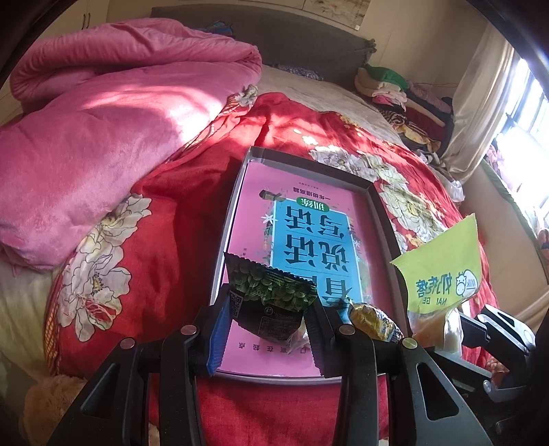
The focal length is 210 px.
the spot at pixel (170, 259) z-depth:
8.0 in
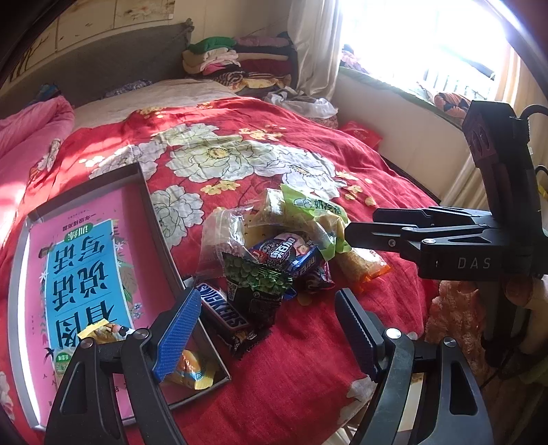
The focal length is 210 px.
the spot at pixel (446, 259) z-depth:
3.0 in
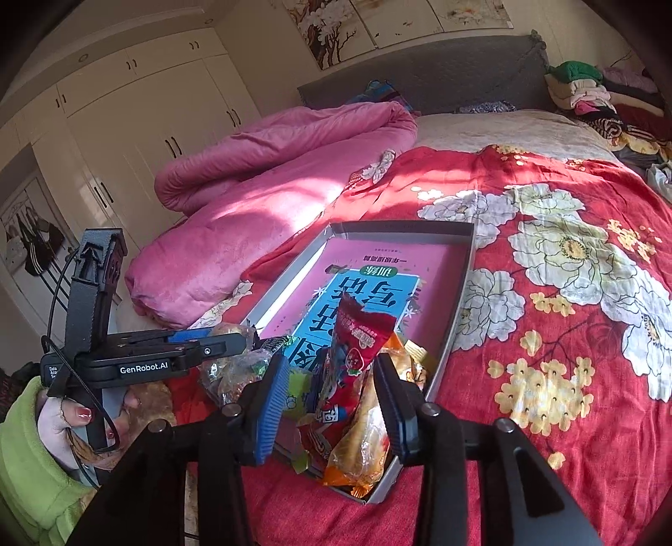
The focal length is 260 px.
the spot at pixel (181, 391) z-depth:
11.4 in
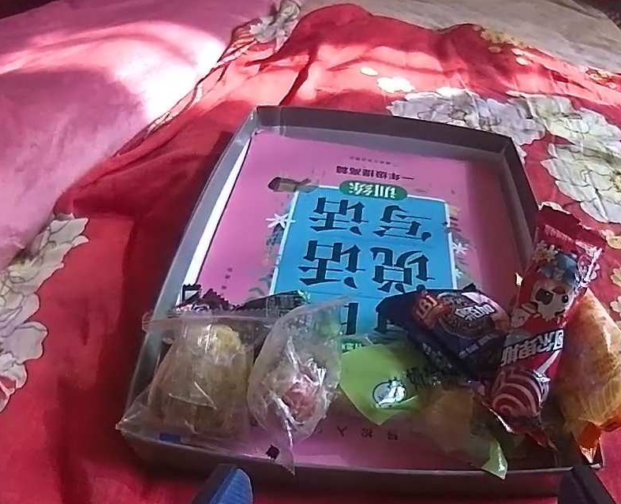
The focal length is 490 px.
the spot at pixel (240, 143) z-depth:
15.1 in
